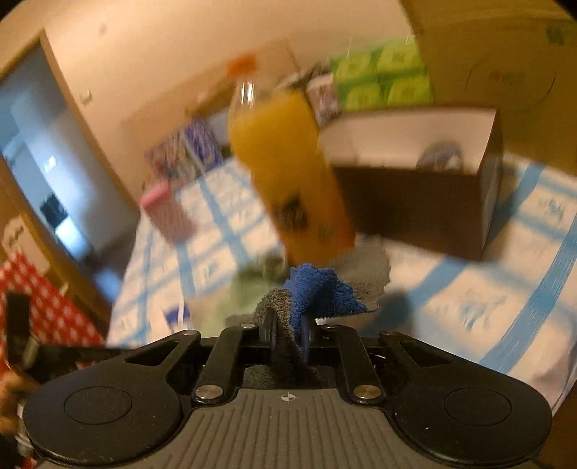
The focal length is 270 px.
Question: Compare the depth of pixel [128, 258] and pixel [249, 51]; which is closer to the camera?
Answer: Pretty sure it's pixel [249, 51].

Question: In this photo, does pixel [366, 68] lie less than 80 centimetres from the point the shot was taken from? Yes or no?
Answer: yes

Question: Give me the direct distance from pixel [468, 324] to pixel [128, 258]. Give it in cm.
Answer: About 282.5 centimetres, straight-line.

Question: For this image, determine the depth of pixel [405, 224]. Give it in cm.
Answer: 29.3 centimetres, roughly.

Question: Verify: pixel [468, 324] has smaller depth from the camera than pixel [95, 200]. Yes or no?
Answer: yes

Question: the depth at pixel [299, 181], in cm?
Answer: Depth: 25.1 centimetres.

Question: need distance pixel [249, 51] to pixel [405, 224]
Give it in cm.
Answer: Somewhere around 197.8 centimetres.

